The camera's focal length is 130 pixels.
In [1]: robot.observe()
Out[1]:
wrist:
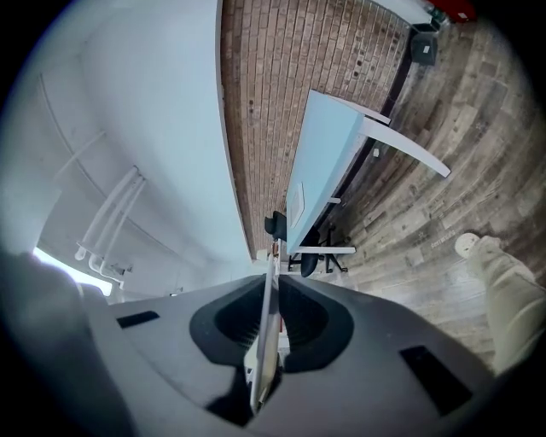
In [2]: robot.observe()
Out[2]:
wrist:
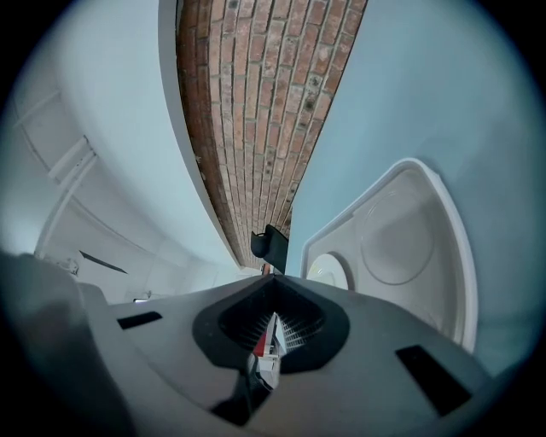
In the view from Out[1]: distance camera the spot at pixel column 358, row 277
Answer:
1.16 m
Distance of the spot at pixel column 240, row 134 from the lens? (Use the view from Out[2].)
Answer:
0.59 m
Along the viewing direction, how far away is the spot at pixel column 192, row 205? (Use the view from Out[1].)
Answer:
1.84 m
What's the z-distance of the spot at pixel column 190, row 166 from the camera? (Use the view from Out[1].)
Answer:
1.24 m
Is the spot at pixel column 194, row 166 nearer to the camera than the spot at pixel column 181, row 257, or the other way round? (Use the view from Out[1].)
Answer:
The spot at pixel column 194, row 166
